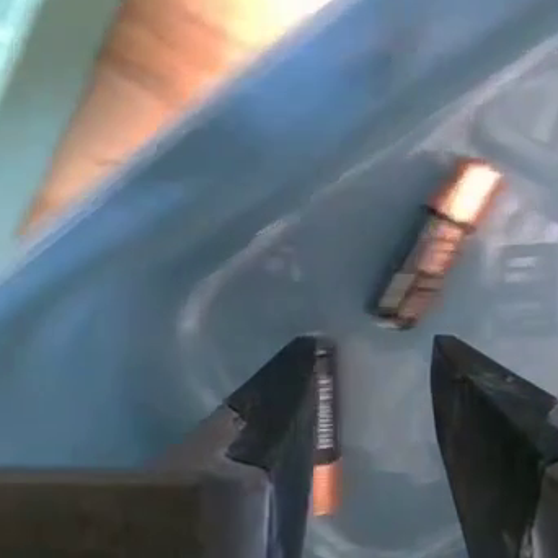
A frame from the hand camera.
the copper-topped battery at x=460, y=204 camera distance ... 141 mm
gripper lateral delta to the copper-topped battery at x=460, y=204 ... right 27 mm
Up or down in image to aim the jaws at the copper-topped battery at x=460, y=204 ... up
